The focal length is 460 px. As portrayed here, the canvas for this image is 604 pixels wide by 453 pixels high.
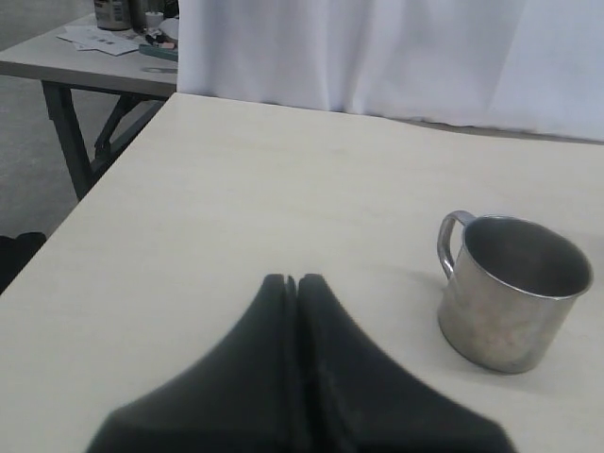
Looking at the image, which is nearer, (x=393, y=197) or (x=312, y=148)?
(x=393, y=197)

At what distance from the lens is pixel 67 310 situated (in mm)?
338

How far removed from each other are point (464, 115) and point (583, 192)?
0.181m

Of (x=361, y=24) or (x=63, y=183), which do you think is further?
(x=63, y=183)

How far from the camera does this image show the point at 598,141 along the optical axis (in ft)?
2.160

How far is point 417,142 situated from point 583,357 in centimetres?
34.1

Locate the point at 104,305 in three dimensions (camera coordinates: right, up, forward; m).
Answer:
(-0.144, -0.073, 0.344)

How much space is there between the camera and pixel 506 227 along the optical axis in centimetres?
34.5

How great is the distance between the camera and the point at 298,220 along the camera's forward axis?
1.478ft

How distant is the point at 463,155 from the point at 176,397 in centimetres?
58.6

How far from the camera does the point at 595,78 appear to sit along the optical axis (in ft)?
1.995

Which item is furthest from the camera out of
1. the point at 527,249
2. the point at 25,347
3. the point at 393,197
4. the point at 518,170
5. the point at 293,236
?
the point at 518,170

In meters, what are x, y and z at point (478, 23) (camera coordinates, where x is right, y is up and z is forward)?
(0.220, 0.224, 0.578)

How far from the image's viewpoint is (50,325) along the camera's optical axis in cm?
32.5

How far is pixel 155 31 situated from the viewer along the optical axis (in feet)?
2.927

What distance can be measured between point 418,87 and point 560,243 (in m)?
0.355

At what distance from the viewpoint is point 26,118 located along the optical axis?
1975 millimetres

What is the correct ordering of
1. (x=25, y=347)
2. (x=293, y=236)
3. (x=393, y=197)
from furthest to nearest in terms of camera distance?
(x=393, y=197)
(x=293, y=236)
(x=25, y=347)

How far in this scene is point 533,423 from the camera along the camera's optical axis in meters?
0.294

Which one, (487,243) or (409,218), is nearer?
(487,243)

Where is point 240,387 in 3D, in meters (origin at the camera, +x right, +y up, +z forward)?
(-0.008, -0.026, 0.066)

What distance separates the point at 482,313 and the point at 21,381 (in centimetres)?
29.2

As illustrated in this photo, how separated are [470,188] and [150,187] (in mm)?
349
